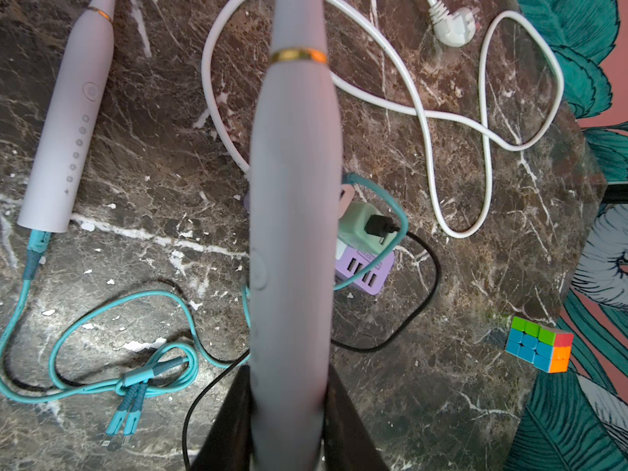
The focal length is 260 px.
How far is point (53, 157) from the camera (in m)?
0.161
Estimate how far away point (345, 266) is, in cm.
24.7
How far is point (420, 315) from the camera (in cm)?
33.9
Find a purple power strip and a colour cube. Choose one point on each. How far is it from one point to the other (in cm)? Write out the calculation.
Purple power strip: pixel (354, 259), depth ≈ 25.2 cm
Colour cube: pixel (540, 344), depth ≈ 39.0 cm
Difference in the image plane ≈ 33.9 cm
Depth difference = 39.0 − 25.2 = 13.8 cm
Straight-line distance = √(difference in the image plane² + depth difference²) = √(33.9² + 13.8²) = 36.6 cm
